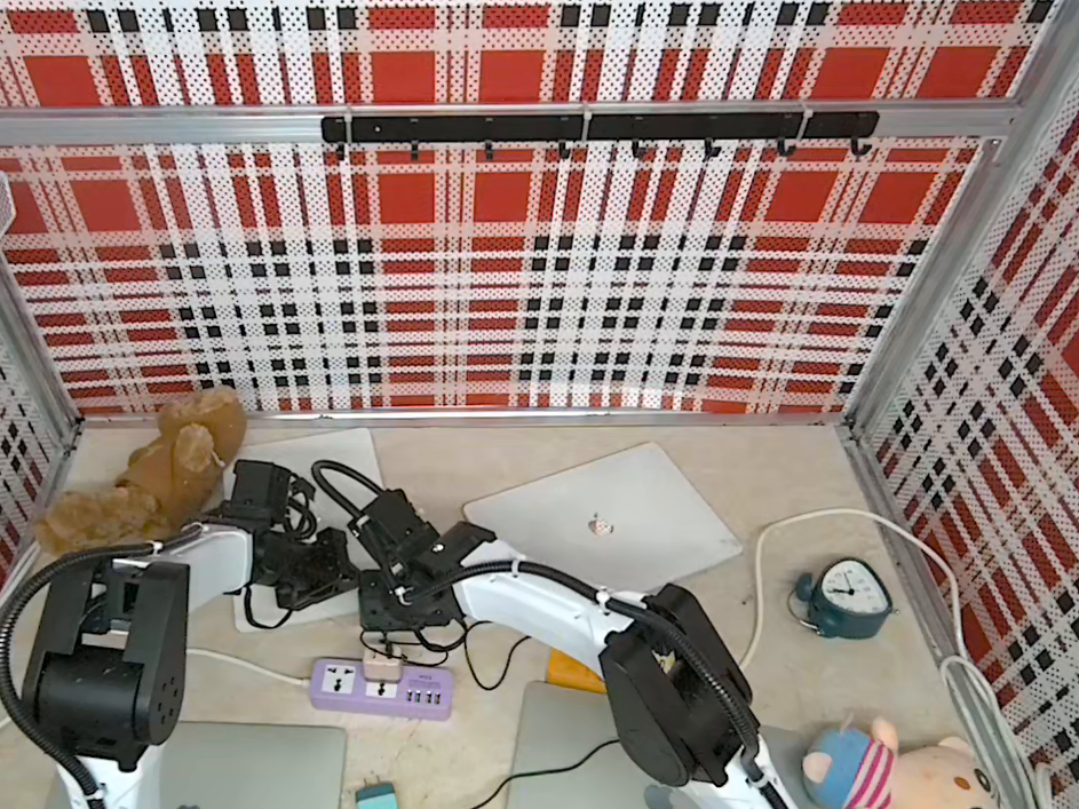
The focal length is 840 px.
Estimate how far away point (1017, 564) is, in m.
0.960
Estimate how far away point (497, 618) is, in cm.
72.4
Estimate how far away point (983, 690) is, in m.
1.002
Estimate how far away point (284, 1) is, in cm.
83.2
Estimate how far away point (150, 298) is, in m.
1.117
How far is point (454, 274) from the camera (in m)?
1.106
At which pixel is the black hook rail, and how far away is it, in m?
(534, 125), 0.897 m
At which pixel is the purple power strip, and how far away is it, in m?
(338, 683), 0.936 m
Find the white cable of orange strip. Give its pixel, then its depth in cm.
(834, 510), 112.1 cm
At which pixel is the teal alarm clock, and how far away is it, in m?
(847, 596), 0.986 m
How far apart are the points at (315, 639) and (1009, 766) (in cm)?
80.8
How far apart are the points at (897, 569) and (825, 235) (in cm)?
43.8
